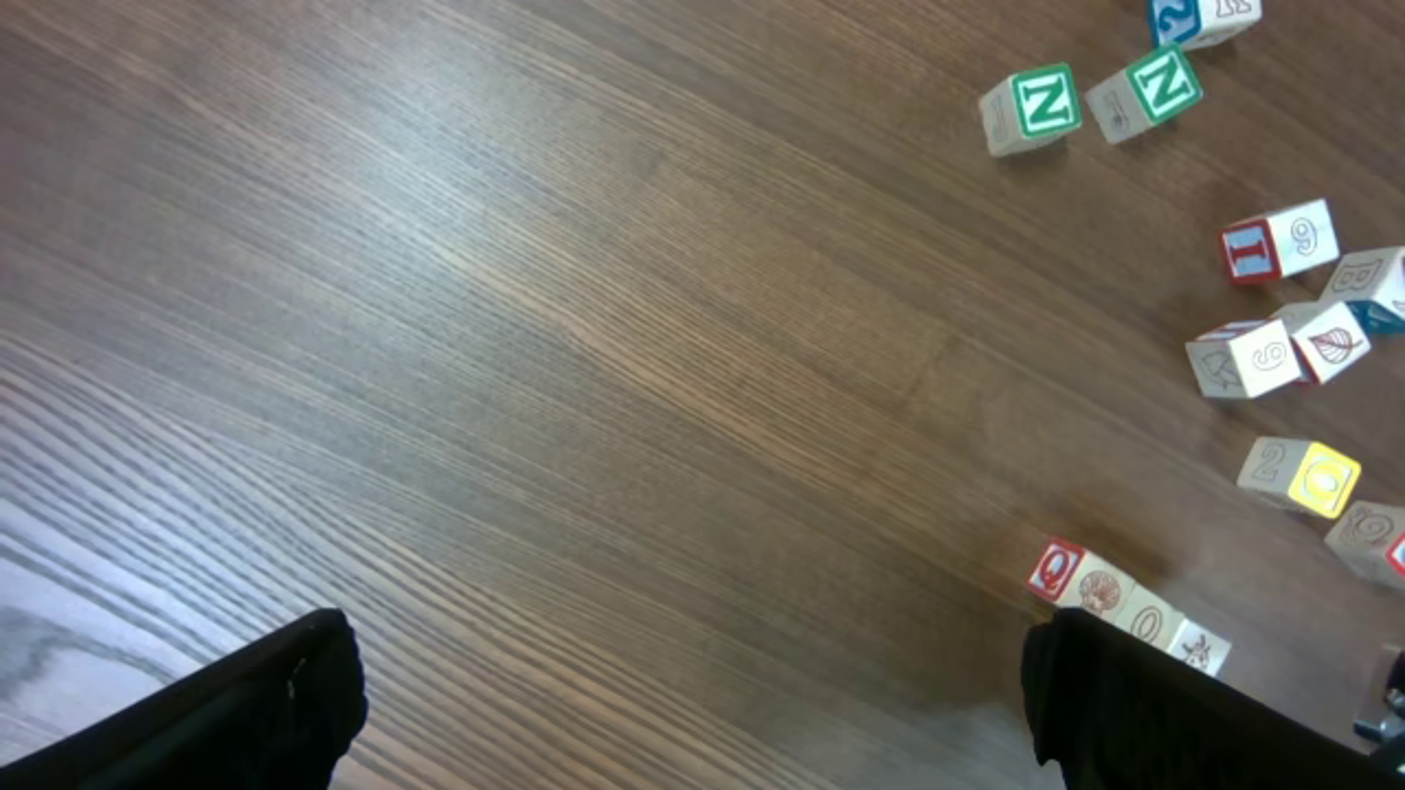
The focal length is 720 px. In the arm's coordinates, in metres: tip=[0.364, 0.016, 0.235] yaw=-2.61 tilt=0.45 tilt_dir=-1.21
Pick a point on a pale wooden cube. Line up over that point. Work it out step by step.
Pale wooden cube: pixel (1241, 352)
Where the gripper would land: (658, 459)
Error right in the picture ≈ 0.274 m
Error up in the picture ≈ 0.054 m
Picture right, in the arm's axes = (cos(yaw), sin(yaw)) = (cos(-2.61), sin(-2.61)) = (-0.862, -0.507)
Picture up, in the arm's axes = (-sin(yaw), cos(yaw)) = (0.507, -0.862)
Move = error right × picture right + error up × picture up = 0.274 × (-0.862, -0.507) + 0.054 × (0.507, -0.862) = (-0.209, -0.185) m
Target = tip + move = (0.364, 0.016) + (-0.209, -0.185) = (0.155, -0.169) m
Distance to move = √((-0.209)² + (-0.185)²) = 0.279 m
Already lined up (within 0.02 m)? 0.279 ≥ 0.02, so no
